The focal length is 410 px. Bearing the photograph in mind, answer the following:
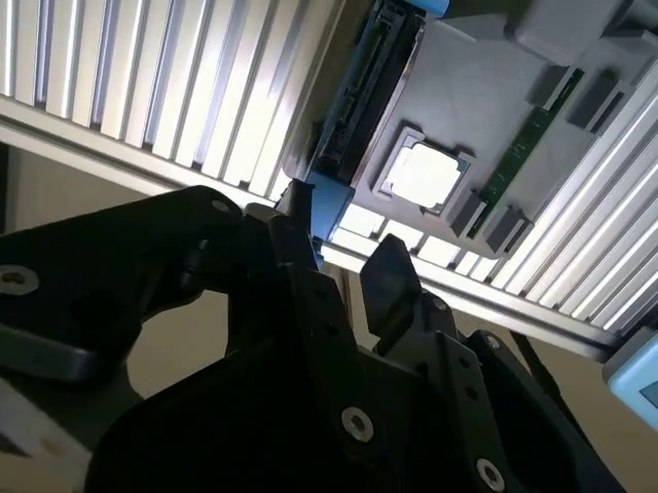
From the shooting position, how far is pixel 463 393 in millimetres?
83

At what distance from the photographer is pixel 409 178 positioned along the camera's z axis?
30.6 centimetres

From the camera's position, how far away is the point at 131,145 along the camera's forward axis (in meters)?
0.32

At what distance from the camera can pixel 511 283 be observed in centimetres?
37.9

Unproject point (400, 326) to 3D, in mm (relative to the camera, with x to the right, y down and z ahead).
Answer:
(23, 26, 127)

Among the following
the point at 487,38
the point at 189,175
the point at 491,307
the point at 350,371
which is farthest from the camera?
the point at 491,307

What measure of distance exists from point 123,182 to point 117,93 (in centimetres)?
7.1

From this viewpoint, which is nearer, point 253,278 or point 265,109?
point 253,278

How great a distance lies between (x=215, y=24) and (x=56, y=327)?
0.887ft

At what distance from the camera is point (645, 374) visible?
0.38m

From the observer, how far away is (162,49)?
0.28m

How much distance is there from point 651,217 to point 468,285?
163 millimetres

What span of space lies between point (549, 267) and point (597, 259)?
44 millimetres

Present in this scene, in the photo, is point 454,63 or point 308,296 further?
point 454,63

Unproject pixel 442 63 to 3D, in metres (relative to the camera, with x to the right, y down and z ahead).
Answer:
(0.080, -0.125, 0.280)

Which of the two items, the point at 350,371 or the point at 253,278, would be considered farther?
the point at 253,278

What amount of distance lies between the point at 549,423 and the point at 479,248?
271mm

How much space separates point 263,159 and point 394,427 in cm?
27.2

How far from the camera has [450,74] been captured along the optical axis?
0.28 meters

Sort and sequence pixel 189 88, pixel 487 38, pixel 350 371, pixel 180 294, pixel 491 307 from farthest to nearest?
pixel 491 307, pixel 189 88, pixel 487 38, pixel 180 294, pixel 350 371

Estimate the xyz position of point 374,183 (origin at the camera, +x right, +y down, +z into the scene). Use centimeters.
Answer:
(3.7, -4.7, 31.4)

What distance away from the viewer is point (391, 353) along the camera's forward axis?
12.0 centimetres

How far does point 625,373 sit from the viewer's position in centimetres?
38.2
